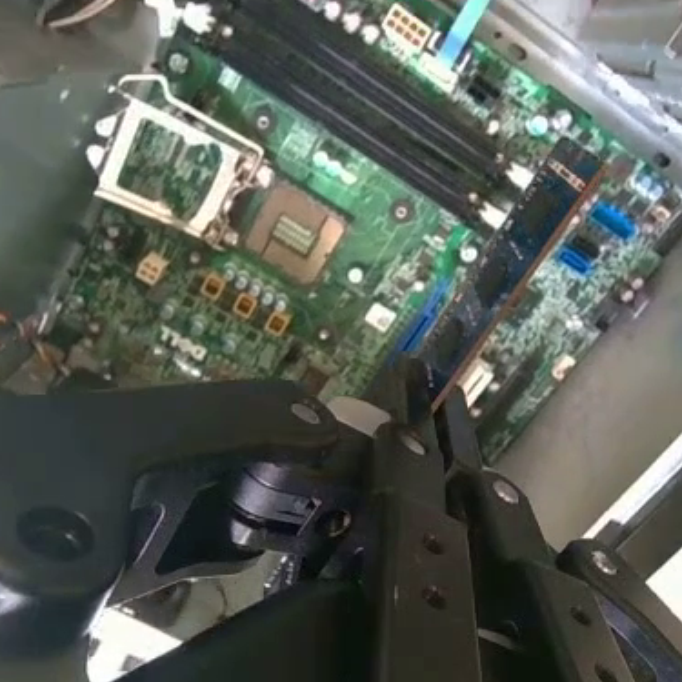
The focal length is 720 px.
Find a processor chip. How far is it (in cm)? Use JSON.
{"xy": [295, 233], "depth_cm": 35.2}
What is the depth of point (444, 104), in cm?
31.9
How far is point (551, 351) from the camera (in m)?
0.375
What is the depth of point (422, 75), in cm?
31.2
